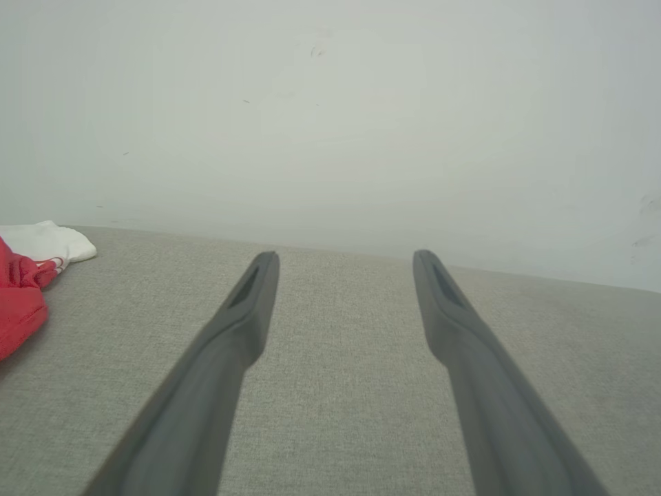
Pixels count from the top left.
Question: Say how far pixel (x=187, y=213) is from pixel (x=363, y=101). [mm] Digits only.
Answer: 385

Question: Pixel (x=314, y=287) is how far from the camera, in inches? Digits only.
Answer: 15.2

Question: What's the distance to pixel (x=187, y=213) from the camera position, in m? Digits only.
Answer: 0.655

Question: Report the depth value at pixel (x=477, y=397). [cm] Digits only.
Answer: 6.1

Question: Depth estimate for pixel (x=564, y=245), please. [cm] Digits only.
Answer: 67.1

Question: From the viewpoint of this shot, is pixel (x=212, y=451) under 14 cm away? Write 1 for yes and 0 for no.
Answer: 1

